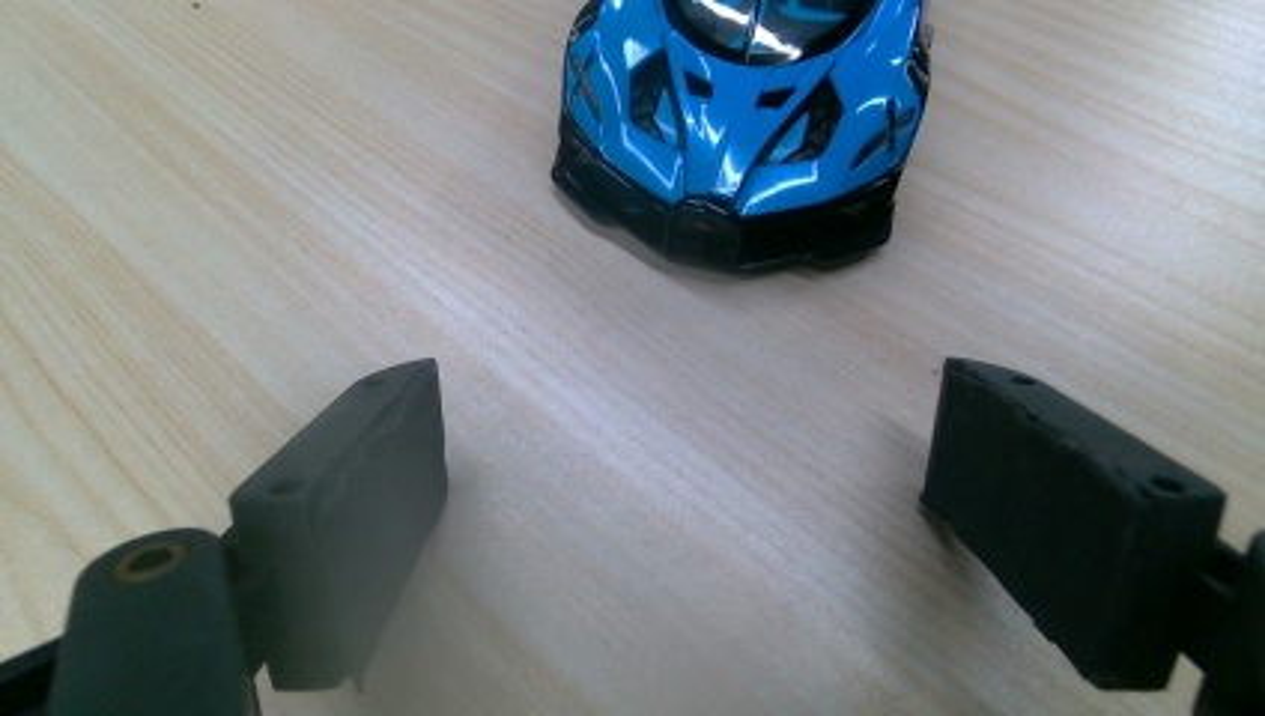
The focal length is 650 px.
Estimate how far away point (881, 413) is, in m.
0.11
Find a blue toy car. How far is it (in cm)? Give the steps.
Location: (744, 102)
Opposite edges: (559, 134), (914, 134)
Size in the image = 914 - 559 = 355 px
Real size ~ 6.5 cm
Depth = focal length * real size / size in the image = 650 * 6.5 / 355 = 11.9 cm
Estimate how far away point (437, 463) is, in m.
0.09
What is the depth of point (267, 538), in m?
0.06
